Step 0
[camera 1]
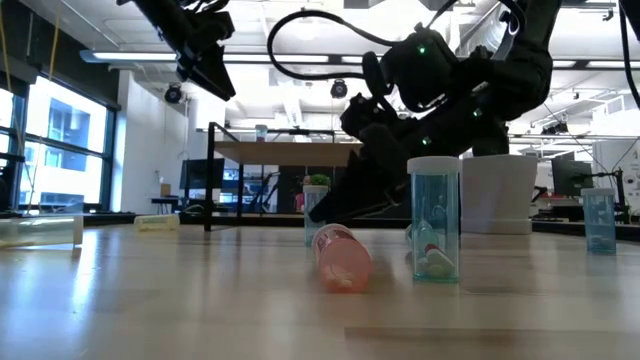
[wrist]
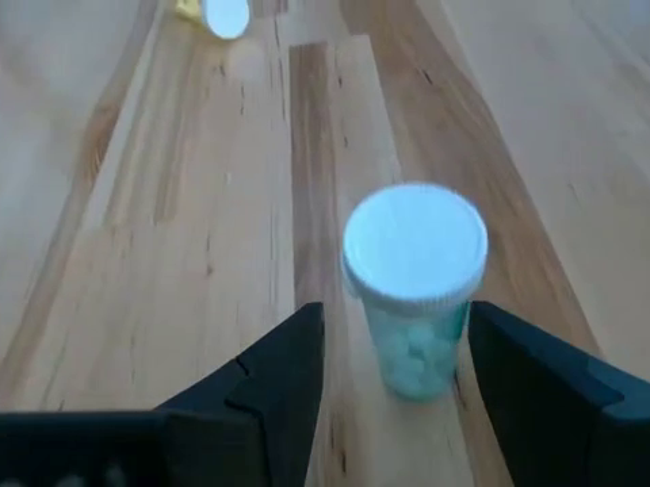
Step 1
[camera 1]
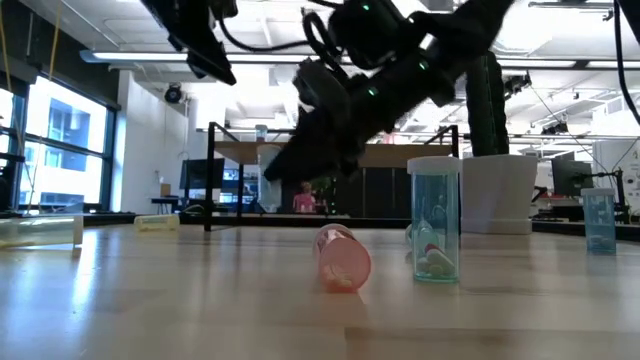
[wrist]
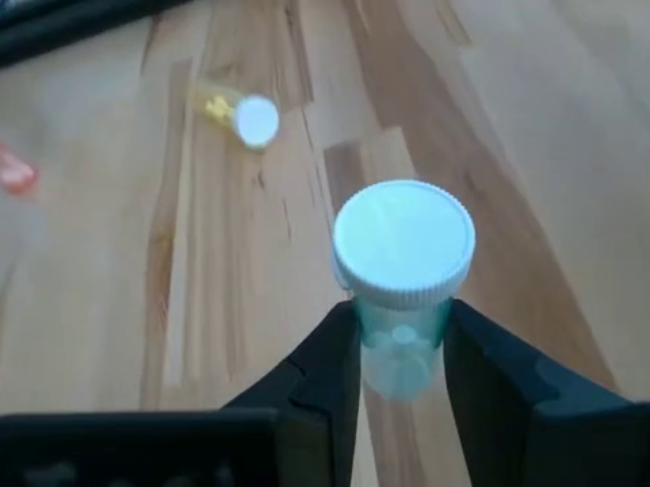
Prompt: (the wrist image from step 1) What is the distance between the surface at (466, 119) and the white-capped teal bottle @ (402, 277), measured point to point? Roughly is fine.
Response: ~7in

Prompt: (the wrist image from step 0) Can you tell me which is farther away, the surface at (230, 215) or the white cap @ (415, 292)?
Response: The surface at (230, 215), it's more distant.

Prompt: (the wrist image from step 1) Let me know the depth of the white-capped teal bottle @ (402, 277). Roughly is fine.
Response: Approximately 3in.

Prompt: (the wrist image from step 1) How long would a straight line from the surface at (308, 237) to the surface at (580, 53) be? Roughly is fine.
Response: ~7in

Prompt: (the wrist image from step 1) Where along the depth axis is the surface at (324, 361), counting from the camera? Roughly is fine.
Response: 3in, roughly.

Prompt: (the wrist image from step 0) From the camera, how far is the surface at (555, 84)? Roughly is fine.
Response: It's about 7in away.

